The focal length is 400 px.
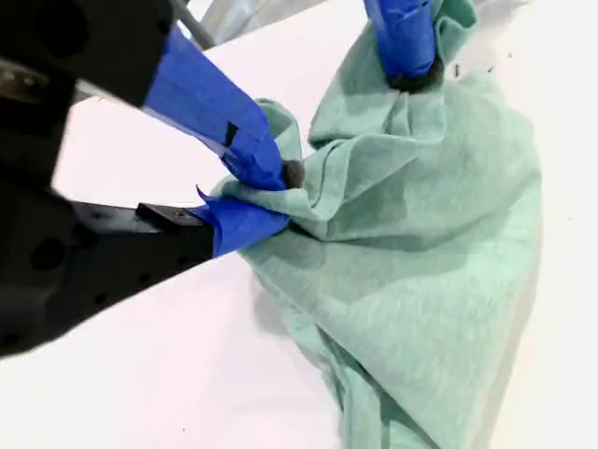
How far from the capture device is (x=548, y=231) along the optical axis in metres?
0.170

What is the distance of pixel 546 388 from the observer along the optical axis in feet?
0.483

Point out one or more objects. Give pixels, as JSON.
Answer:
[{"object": "shirt", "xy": [420, 253]}]
